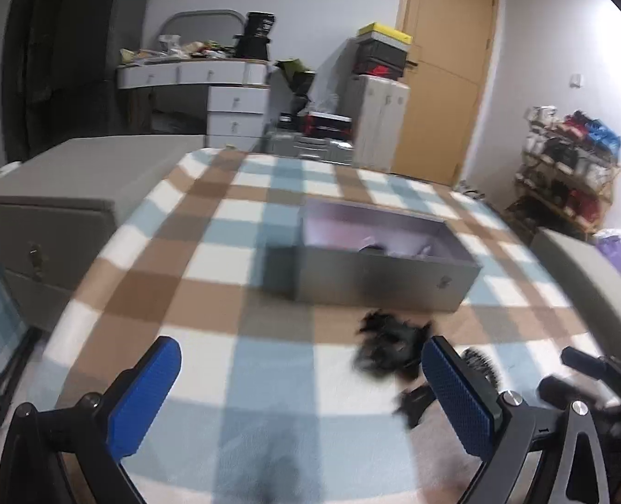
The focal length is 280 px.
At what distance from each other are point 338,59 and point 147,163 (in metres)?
1.903

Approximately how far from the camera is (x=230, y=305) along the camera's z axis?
0.783ft

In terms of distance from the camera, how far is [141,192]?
0.335m

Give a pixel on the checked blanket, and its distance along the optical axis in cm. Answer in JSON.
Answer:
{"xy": [226, 240], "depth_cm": 32.2}

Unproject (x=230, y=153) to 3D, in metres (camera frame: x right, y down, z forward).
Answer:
(-0.176, -0.219, 0.584)

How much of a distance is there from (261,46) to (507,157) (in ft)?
6.413

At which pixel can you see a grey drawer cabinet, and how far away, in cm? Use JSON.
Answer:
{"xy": [69, 203], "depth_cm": 26.7}

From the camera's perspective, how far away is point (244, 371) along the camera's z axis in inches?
7.37

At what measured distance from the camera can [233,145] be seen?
160.2cm

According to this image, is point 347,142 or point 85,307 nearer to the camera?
point 85,307

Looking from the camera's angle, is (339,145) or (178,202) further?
(339,145)

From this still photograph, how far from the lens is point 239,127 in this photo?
1.541 metres

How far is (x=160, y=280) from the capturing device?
247mm

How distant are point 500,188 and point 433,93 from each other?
3.083ft

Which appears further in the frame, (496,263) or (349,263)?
(496,263)

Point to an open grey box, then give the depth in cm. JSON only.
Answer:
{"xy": [386, 263], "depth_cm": 23.5}

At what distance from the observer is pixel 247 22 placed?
1.223m

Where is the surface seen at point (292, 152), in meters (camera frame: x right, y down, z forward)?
(-0.092, -0.519, 1.424)

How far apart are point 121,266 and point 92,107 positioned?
1.822 meters

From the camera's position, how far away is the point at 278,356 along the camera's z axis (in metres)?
0.204
